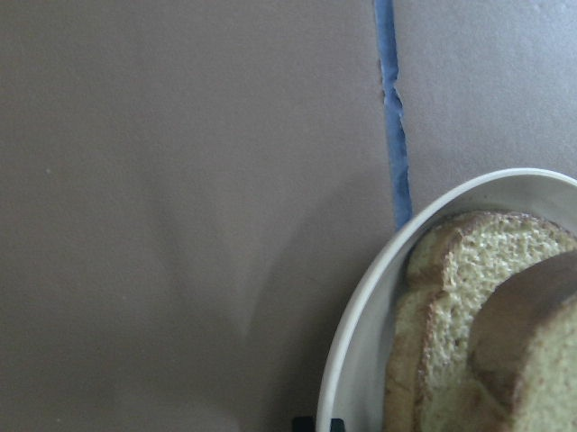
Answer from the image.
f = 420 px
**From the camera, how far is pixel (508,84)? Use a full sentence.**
The range from the camera to pixel (508,84) is 20.5 centimetres.

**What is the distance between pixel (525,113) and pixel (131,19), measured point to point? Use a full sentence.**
From pixel (525,113) to pixel (131,19) it is 18.5 centimetres.

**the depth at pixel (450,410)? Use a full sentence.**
The camera sees pixel (450,410) at a depth of 15.1 centimetres.

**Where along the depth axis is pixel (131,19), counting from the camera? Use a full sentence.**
The depth of pixel (131,19) is 13.8 centimetres.

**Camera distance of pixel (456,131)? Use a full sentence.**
The distance from the camera to pixel (456,131) comes out to 19.2 centimetres.

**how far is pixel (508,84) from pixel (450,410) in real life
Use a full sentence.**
A straight line from pixel (450,410) to pixel (508,84) would be 15.4 centimetres long.

